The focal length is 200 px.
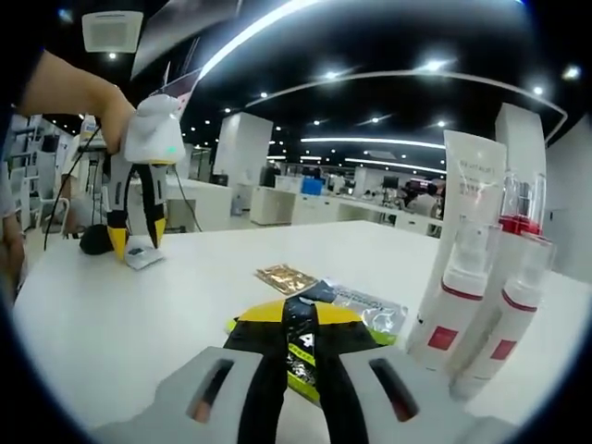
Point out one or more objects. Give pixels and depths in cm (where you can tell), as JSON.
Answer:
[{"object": "bare forearm", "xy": [66, 88]}, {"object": "green-black sachet", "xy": [301, 350], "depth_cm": 12.5}]

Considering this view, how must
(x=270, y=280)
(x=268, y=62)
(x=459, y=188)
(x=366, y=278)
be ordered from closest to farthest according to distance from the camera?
(x=459, y=188), (x=270, y=280), (x=366, y=278), (x=268, y=62)

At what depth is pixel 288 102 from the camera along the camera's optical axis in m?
3.70

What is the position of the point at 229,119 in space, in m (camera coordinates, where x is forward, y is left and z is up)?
(4.191, 1.726, 2.420)

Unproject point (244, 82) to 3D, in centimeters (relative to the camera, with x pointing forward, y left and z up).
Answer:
(297.0, 104.6, 256.3)

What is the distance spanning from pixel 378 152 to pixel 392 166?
509 millimetres

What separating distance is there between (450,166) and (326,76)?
327.0cm

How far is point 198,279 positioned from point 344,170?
15.777ft

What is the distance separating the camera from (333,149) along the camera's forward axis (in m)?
4.78

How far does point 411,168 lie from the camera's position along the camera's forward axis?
4.23 metres

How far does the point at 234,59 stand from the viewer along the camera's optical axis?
7.401 ft

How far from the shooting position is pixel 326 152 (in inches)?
189.53

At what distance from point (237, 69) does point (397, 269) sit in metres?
3.67

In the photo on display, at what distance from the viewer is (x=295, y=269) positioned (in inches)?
12.43

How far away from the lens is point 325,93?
3168mm

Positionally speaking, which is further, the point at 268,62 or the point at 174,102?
the point at 268,62

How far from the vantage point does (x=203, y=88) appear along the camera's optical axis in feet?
10.08

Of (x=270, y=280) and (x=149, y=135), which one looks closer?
(x=149, y=135)
